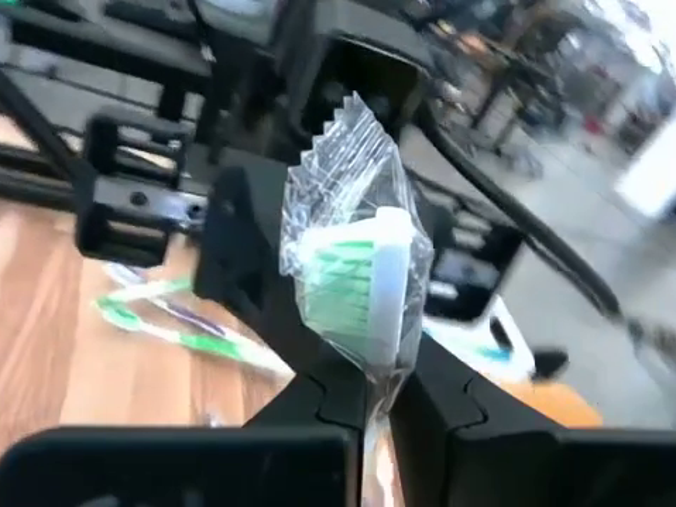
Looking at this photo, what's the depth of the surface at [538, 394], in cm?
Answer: Its depth is about 43cm.
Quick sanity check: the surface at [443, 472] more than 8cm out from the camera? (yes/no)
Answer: no
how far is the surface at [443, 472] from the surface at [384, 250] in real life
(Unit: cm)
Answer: That's roughly 4cm.
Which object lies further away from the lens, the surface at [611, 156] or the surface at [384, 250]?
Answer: My answer is the surface at [611, 156].
